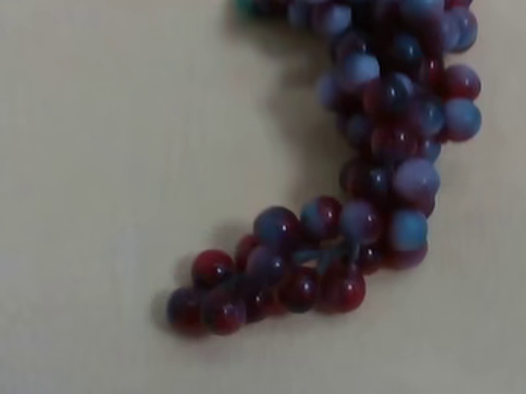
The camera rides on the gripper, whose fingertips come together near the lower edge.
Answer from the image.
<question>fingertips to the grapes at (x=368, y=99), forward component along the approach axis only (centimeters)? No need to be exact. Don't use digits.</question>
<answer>Twenty-six centimetres.</answer>
